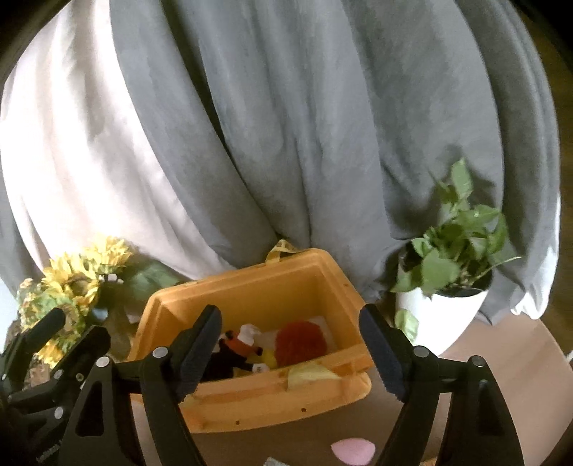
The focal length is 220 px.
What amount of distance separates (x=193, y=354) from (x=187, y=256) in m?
0.31

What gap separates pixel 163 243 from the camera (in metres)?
0.32

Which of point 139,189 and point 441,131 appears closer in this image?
point 441,131

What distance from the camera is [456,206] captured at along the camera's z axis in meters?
0.20

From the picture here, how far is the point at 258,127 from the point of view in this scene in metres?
0.24

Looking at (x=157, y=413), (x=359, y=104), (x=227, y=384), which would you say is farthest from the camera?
(x=359, y=104)

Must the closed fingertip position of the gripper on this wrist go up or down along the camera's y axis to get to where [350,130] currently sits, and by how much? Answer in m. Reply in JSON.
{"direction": "up", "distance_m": 0.163}

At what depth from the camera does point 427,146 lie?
234mm

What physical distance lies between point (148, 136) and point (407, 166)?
424mm

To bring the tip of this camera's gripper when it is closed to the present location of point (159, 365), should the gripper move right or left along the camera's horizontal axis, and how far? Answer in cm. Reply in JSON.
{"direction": "left", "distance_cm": 4.7}

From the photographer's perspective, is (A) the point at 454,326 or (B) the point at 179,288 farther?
(B) the point at 179,288

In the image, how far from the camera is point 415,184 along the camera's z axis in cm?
29.7

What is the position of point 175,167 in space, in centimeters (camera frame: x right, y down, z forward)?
(-15.5, -10.7, 25.8)

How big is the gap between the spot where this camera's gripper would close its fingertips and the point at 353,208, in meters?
0.18

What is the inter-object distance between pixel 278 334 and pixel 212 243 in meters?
0.21

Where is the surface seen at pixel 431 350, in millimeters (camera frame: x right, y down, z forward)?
(211, 154, 252)

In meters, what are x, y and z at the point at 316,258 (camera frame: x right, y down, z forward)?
(0.040, 0.018, 0.326)

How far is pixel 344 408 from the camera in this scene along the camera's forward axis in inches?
9.34

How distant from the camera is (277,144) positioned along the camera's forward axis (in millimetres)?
265

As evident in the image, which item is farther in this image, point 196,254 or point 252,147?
point 196,254

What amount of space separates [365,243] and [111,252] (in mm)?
375

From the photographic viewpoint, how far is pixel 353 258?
325 millimetres

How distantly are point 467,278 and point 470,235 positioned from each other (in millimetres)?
86

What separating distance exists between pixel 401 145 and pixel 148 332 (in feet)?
1.48

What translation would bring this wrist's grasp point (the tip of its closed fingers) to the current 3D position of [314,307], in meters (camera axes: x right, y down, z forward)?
(0.041, 0.066, 0.235)

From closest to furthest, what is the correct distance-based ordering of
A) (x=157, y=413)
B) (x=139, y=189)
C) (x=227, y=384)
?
1. (x=157, y=413)
2. (x=227, y=384)
3. (x=139, y=189)

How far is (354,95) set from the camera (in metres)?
0.19
